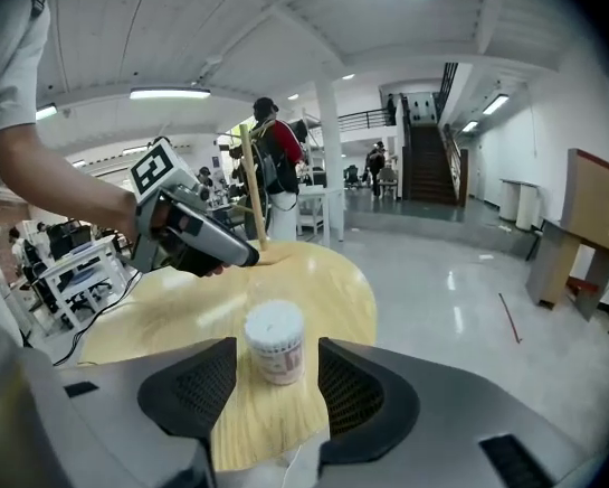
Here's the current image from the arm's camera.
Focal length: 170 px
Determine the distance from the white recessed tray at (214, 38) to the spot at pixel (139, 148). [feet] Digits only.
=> not in the image
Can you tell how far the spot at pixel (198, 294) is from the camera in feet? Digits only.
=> 1
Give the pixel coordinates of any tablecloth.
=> no tablecloth visible
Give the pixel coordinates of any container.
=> (273, 346)
